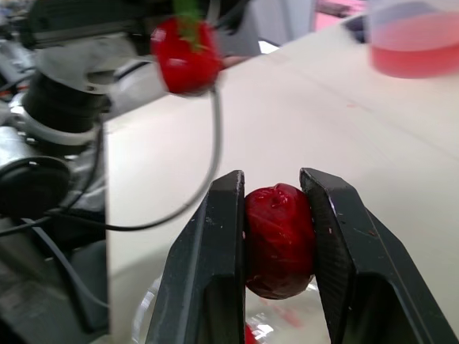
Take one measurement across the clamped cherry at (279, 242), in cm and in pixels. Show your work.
Real span ≈ 3.0 cm
Opposite edges: (279, 183), (279, 299)
Apparent span = 299 − 183 = 116 px
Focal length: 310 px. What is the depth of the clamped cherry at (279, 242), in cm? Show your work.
Distance from the camera = focal length × real span / apparent span = 310 × 3.0 / 116 = 8.0 cm
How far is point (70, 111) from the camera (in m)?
0.241
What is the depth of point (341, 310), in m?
0.062
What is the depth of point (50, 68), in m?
0.217
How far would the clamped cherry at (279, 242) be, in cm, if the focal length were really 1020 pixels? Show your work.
Distance from the camera = focal length × real span / apparent span = 1020 × 3.0 / 116 = 26.4 cm
